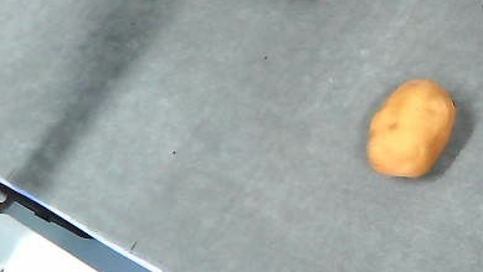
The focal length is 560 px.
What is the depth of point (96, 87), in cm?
68.0
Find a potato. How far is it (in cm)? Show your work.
Position in the image: (411, 126)
Edges: (384, 173), (437, 84)
Size in the image = sqrt((437 - 384)^2 + (173 - 84)^2) = 104 px
Real size: about 8.3 cm
Distance from the camera = focal length * real size / size in the image = 560 * 8.3 / 104 = 44.7 cm
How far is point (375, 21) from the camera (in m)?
0.575
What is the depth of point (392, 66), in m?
0.541
